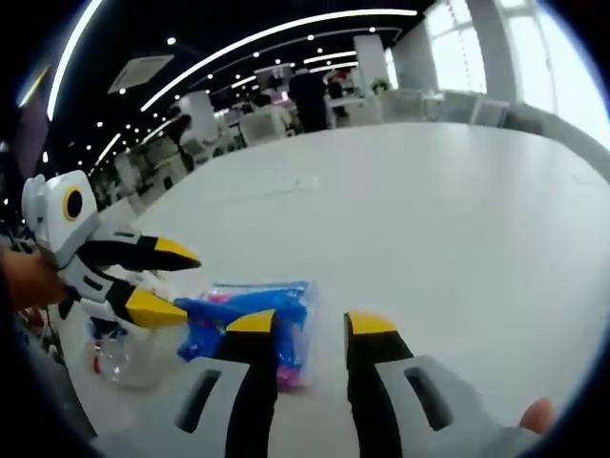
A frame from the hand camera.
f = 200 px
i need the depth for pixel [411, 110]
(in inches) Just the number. 70.0
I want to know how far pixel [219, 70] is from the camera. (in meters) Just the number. 3.700
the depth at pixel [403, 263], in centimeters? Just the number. 19.2
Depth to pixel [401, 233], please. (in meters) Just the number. 0.229
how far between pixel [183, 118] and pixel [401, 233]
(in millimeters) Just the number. 3314
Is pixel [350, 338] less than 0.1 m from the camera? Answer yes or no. Yes.
